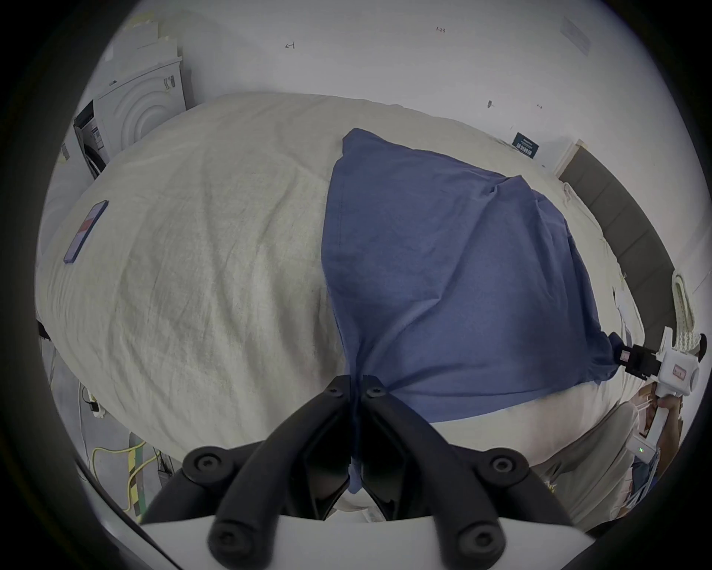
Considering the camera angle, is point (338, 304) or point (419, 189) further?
point (419, 189)

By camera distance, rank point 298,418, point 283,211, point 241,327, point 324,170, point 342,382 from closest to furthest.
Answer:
point 298,418
point 342,382
point 241,327
point 283,211
point 324,170

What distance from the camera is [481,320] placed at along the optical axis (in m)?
0.20

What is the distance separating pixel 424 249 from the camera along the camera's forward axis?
0.24 m

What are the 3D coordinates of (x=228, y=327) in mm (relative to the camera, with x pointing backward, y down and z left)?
(-164, 38, 115)

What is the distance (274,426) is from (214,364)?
0.241 ft

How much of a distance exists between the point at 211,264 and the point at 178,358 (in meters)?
0.10

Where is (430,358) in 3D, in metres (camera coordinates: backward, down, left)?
(-0.176, 0.066, -0.067)

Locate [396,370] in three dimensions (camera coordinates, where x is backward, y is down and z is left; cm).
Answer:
(-16.7, 7.2, -3.4)

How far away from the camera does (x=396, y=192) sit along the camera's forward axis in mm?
285

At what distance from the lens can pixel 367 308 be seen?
189mm

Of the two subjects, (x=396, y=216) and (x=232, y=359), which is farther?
(x=396, y=216)

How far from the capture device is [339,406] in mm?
77

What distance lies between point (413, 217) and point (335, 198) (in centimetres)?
10.7

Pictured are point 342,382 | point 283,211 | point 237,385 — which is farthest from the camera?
point 283,211

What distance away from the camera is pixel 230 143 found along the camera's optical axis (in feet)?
1.05

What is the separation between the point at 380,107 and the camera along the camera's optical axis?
0.62 meters

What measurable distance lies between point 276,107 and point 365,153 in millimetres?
456

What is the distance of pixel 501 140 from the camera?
0.76m

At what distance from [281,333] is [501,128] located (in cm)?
131.1

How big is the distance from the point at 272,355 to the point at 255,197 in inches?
8.18

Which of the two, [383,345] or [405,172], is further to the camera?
[405,172]

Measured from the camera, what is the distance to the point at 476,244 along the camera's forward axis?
260mm
